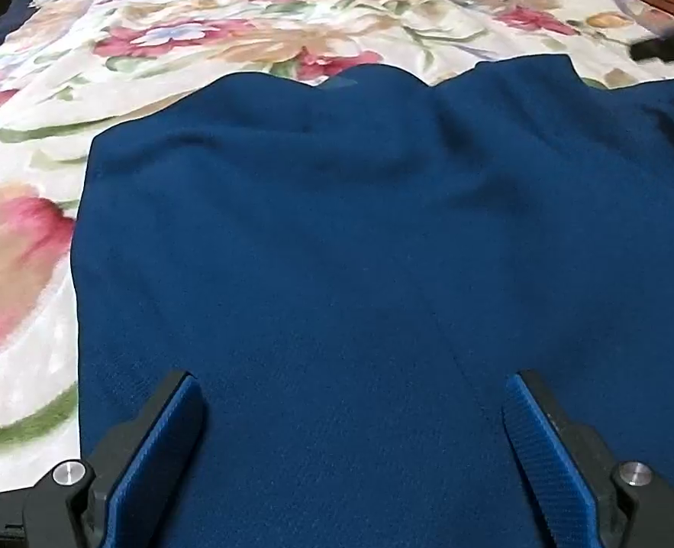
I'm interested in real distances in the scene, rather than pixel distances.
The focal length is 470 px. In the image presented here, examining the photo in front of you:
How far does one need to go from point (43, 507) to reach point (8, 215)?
0.25 metres

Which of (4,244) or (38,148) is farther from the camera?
(38,148)

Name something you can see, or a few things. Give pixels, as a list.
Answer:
- dark blue knitted garment (402, 242)

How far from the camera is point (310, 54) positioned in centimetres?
44.1

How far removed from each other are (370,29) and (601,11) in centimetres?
45.9

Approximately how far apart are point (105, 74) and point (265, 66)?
0.17 meters

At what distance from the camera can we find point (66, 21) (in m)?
0.69

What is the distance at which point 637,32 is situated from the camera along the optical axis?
0.56 m

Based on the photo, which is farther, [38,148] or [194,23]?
[194,23]

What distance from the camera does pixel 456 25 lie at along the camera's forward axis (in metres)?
0.53

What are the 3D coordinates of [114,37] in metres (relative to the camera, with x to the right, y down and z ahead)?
(-0.291, -0.301, 0.508)

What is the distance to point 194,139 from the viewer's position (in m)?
0.24

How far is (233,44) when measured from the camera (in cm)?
46.4

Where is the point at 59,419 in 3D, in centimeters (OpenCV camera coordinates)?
(-10.5, 5.6, 15.0)

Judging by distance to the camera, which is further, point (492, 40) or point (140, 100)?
point (492, 40)

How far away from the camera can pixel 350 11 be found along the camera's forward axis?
1.863 feet

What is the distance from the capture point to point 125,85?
379 millimetres

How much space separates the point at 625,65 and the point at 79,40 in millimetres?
735
